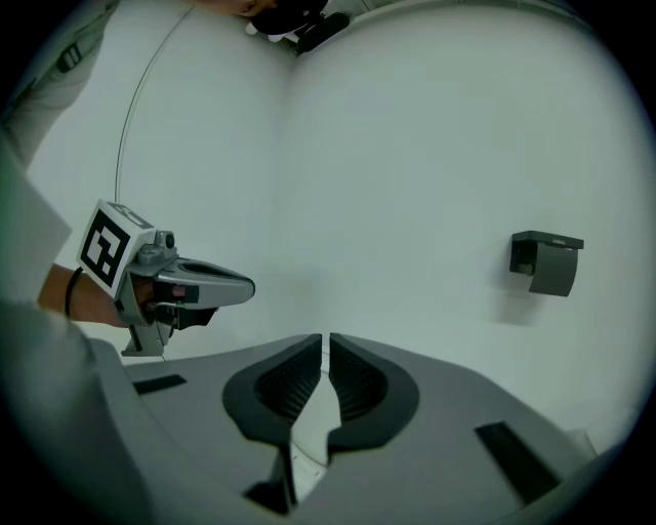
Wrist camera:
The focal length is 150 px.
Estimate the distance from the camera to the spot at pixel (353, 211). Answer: 0.543 m.
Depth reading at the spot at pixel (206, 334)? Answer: 0.619 m.
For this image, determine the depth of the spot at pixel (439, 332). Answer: 0.375 m.
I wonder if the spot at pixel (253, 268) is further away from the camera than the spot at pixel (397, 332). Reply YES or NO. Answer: YES.
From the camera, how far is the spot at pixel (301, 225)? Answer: 0.708 m.
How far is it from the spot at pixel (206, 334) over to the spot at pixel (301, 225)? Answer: 0.734 m.
